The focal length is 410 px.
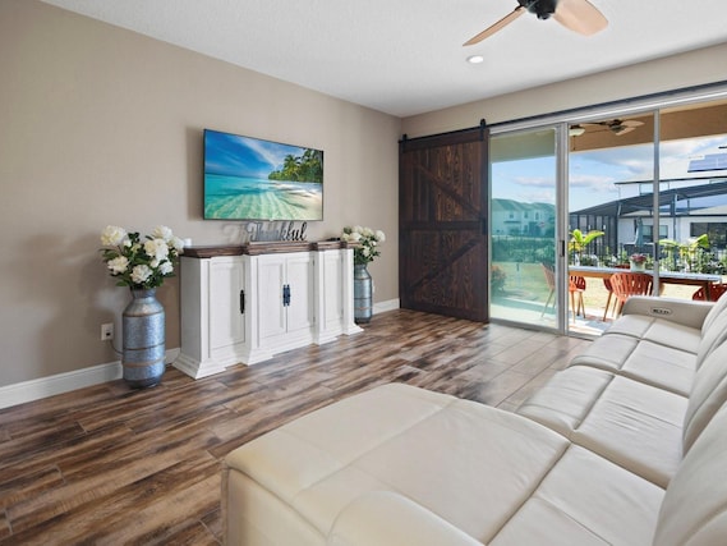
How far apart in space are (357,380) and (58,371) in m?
2.18

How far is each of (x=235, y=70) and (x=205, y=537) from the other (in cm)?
380

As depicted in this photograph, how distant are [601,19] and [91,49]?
355cm

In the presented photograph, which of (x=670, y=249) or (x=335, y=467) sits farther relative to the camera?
(x=670, y=249)

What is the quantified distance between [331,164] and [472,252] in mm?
2059

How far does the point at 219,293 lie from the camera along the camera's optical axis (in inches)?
137

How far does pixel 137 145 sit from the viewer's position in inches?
129

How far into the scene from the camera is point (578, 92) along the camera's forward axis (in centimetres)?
435

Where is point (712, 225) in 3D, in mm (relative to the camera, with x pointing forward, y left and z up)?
(5038, -4242, 574)

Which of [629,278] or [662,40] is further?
[629,278]

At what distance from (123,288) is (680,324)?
4055 millimetres

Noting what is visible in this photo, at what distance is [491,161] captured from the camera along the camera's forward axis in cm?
508

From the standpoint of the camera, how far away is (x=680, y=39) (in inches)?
136

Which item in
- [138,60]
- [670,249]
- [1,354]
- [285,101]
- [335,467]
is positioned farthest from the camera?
[670,249]

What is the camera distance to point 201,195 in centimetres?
371

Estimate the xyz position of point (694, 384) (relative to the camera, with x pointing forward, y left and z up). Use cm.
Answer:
(160, -128, -43)

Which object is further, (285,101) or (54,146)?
(285,101)

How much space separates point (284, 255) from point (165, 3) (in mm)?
2101

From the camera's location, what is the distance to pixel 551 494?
3.45 ft

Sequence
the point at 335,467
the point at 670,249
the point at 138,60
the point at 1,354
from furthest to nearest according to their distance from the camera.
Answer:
1. the point at 670,249
2. the point at 138,60
3. the point at 1,354
4. the point at 335,467

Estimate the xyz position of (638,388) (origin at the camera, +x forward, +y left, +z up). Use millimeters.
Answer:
(1775, -1179, -494)

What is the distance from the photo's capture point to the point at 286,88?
4357 millimetres

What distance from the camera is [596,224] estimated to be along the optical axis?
18.1 feet
